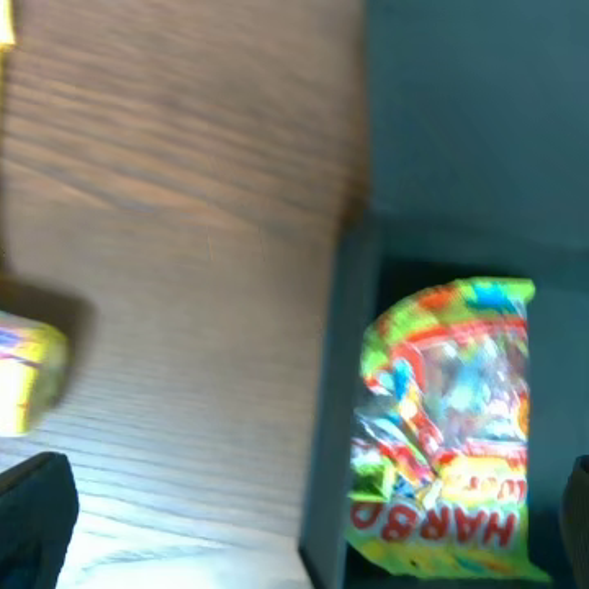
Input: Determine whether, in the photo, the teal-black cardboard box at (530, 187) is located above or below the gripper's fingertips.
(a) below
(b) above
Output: (b)
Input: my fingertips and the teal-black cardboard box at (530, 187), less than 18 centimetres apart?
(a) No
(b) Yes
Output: (a)
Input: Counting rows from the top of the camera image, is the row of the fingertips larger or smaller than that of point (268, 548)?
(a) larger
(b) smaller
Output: (b)
